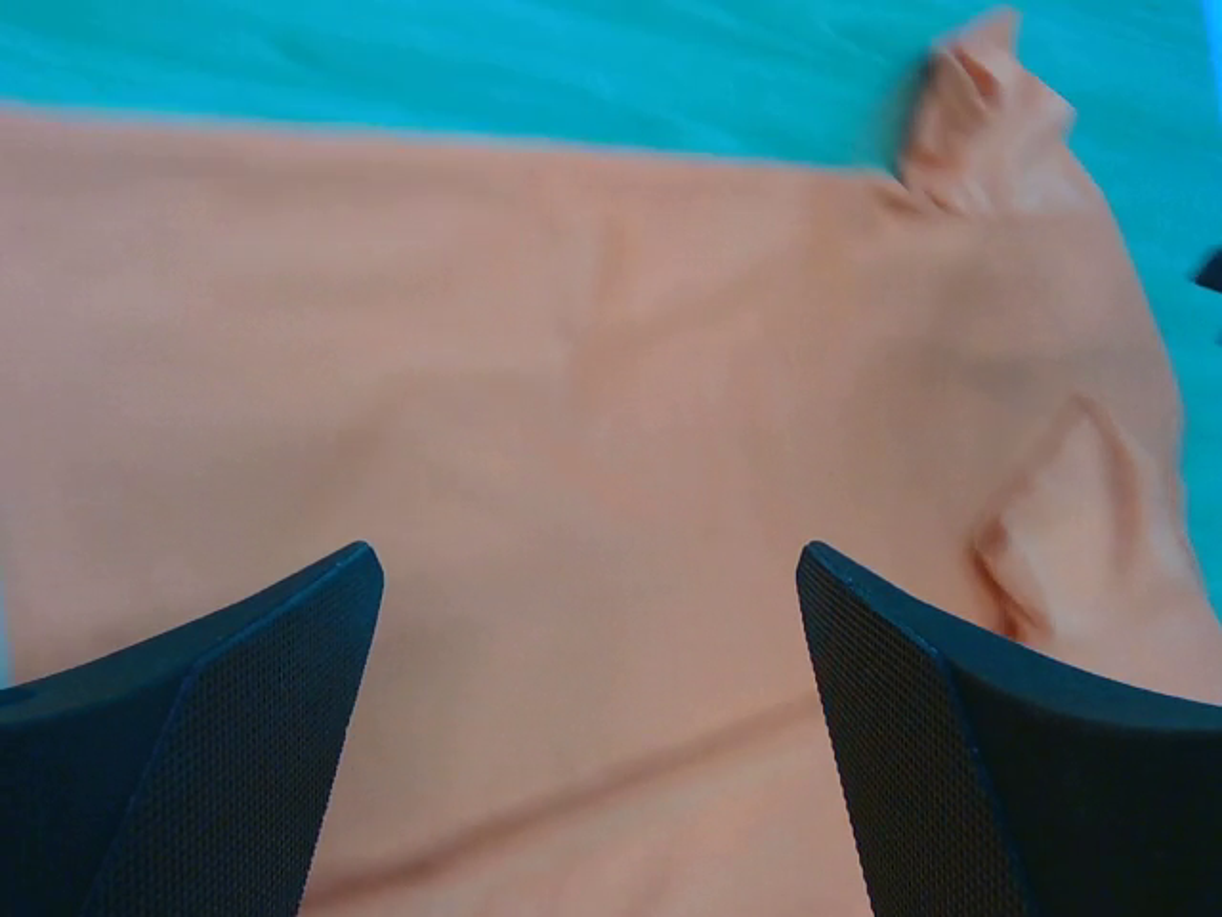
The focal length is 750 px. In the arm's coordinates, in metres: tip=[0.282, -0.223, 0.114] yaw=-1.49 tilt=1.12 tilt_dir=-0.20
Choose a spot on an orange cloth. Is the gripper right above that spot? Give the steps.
Orange cloth: pixel (583, 381)
Going straight down, the gripper lands at: (435, 574)
Offset right in the image ≈ 0.050 m
Offset up in the image ≈ 0.069 m
Image right, in the arm's axes = (cos(yaw), sin(yaw)) = (cos(-1.49), sin(-1.49)) = (0.081, -0.997)
Image up, in the arm's axes = (-sin(yaw), cos(yaw)) = (0.997, 0.081)
Move = offset right * image right + offset up * image up = 0.050 * (0.081, -0.997) + 0.069 * (0.997, 0.081) = (0.073, -0.044) m
Target = tip + move = (0.282, -0.223) + (0.073, -0.044) = (0.355, -0.267) m
Distance to move = sqrt(0.073^2 + (-0.044)^2) = 0.085 m
Lined up (within 0.02 m)? 0.085 >= 0.02, so no
